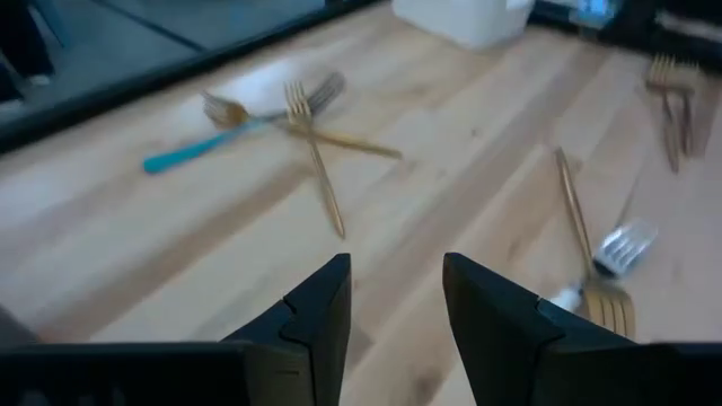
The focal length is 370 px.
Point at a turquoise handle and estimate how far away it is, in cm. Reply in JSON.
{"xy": [156, 164], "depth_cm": 32.4}
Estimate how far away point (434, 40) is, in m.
0.52
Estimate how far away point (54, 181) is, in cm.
30.8
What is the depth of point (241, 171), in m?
0.32
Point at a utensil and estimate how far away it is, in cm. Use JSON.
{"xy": [299, 108], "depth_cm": 37.6}
